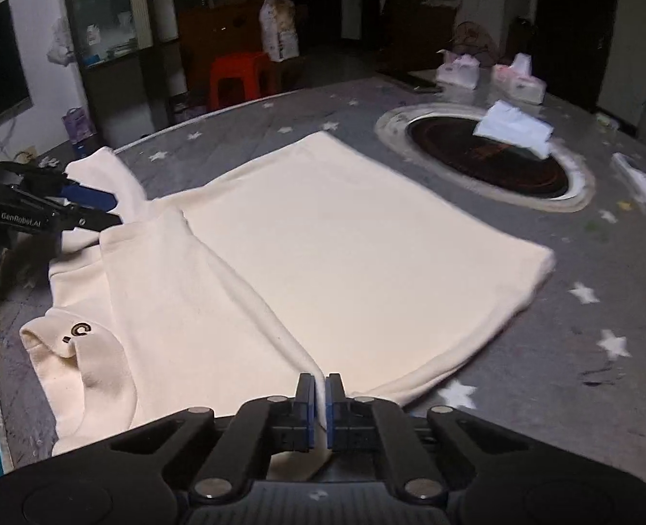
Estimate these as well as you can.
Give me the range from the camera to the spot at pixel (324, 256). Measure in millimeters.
Its depth is about 253 millimeters.
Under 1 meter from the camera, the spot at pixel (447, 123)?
yes
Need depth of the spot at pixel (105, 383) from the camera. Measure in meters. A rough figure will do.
Approximately 0.16 meters.
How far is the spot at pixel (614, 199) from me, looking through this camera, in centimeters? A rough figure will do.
I'd estimate 36 centimeters.
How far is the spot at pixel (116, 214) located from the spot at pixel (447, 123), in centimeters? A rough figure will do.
Close to 45 centimeters.
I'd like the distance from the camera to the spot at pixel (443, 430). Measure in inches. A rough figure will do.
Approximately 3 inches.
